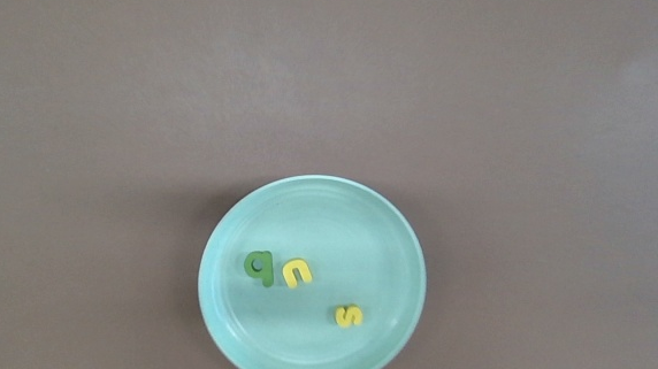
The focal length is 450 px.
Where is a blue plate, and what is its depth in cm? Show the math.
Location: (278, 331)
Opposite edges: (199, 283), (425, 283)
Size in pixels = 425 - 199 = 226 px
Actual size: about 19.7 cm
Distance from the camera = focal length * actual size / size in pixels = 450 * 19.7 / 226 = 39.2 cm
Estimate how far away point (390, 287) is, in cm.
40.8
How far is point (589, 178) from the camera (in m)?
0.402
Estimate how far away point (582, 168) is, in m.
0.400
